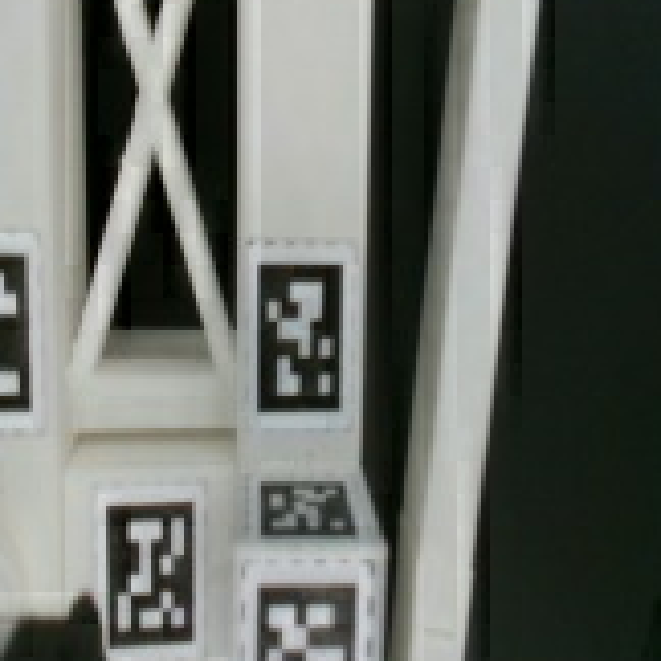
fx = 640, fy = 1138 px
Does the gap between the lens and the surface at column 438, row 361 exceed 9cm? Yes.
Please report the distance between the lens and the surface at column 324, row 108. I need it in cm. 14cm.
Compute the depth difference, the surface at column 536, row 59 minus the surface at column 189, row 638. I need it in cm. 10cm.
